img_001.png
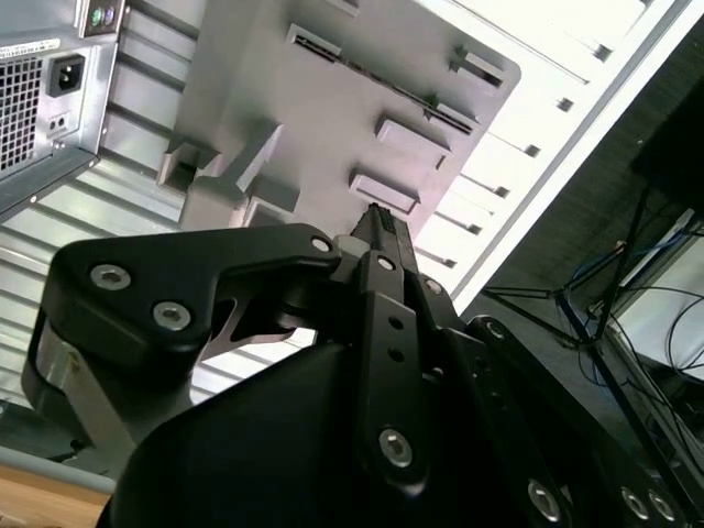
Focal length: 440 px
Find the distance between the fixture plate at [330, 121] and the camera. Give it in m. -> Around 0.331 m.
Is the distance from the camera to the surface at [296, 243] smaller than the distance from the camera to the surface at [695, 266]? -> Yes.
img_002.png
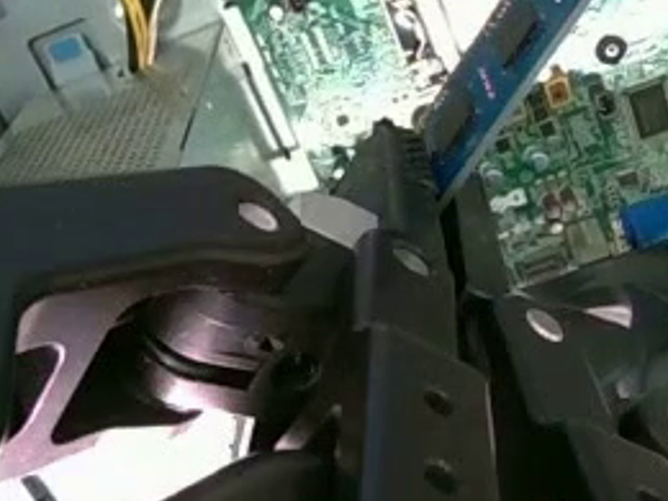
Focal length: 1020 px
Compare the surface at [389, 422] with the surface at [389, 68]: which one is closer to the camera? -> The surface at [389, 422].
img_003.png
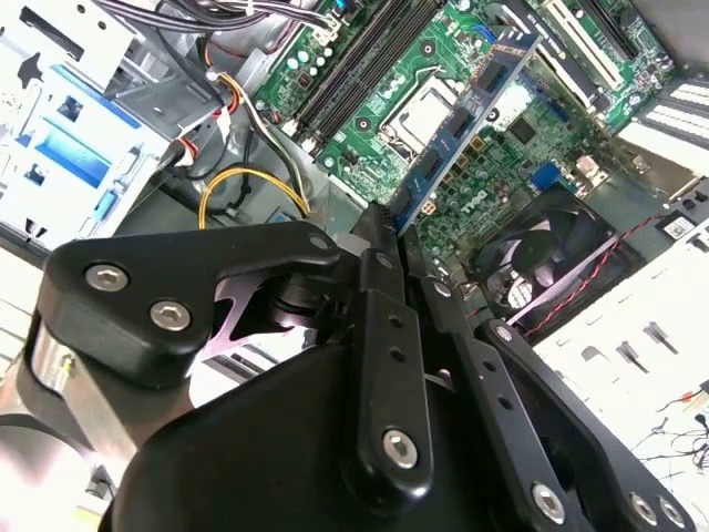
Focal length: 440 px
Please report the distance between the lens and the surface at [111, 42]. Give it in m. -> Around 0.200 m.
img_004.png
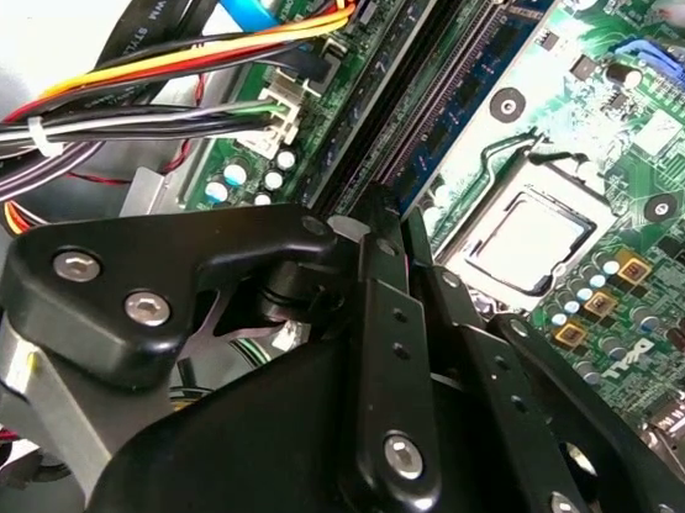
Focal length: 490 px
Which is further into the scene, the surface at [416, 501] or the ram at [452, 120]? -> The ram at [452, 120].
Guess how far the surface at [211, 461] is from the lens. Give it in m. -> Around 0.061 m.
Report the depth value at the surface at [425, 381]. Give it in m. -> Around 0.083 m.
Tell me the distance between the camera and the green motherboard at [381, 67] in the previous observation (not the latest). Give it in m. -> Around 0.336 m.
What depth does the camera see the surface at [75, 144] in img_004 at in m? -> Around 0.123 m.
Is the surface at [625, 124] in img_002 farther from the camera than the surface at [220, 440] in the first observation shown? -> Yes.
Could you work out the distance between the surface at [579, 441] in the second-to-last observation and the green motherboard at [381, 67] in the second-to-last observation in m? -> Around 0.309 m.
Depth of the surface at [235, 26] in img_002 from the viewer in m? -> Around 0.389 m.
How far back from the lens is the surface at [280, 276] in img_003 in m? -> Around 0.111 m.
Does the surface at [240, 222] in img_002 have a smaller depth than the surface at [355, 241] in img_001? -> Yes.
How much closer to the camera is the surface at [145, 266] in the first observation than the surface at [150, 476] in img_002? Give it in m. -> 0.218 m.
